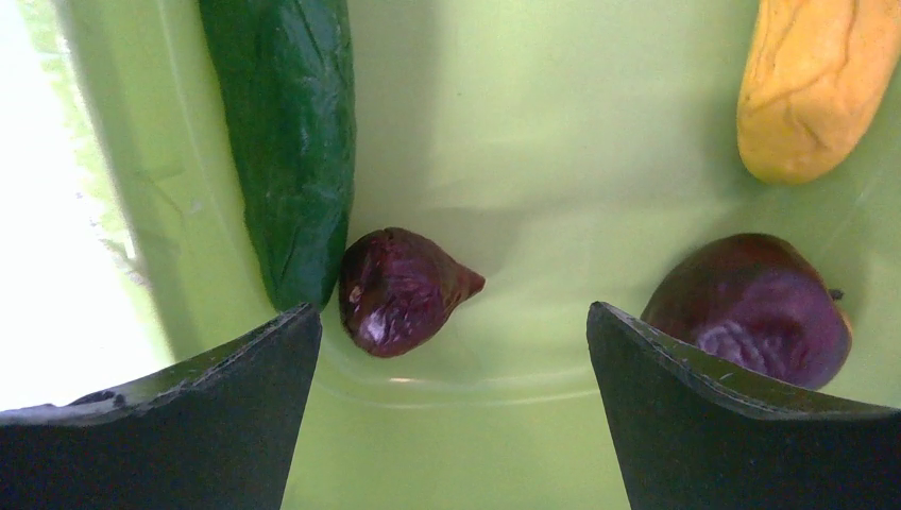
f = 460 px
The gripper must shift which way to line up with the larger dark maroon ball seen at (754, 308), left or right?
right
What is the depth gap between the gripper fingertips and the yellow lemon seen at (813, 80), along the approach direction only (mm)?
72 millimetres
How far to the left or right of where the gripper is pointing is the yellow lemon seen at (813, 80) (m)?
right 0.131 metres
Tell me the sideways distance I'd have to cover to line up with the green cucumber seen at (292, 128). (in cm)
left 5.0 centimetres
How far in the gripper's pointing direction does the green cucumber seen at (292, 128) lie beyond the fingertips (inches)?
1.6 inches
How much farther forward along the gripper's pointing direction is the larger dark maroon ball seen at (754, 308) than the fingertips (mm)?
15 millimetres
